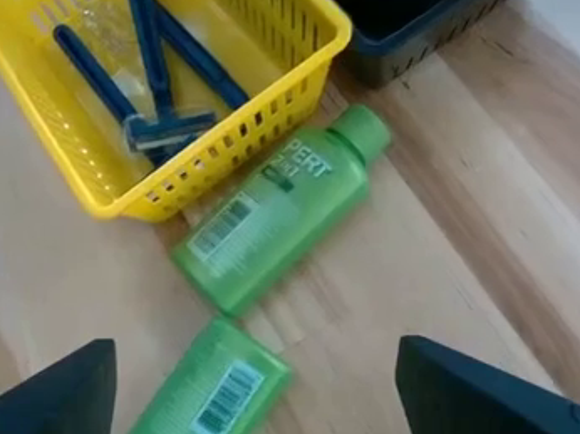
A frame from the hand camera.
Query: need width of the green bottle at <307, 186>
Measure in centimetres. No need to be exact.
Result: Probably around 4cm.
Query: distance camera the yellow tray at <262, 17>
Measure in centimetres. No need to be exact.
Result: Depth: 24cm.
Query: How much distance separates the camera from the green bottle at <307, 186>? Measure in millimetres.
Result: I'd estimate 209mm.
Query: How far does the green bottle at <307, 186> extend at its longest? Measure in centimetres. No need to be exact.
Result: Looks like 10cm.
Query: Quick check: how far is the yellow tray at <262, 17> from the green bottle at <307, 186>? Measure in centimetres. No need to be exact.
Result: Close to 8cm.
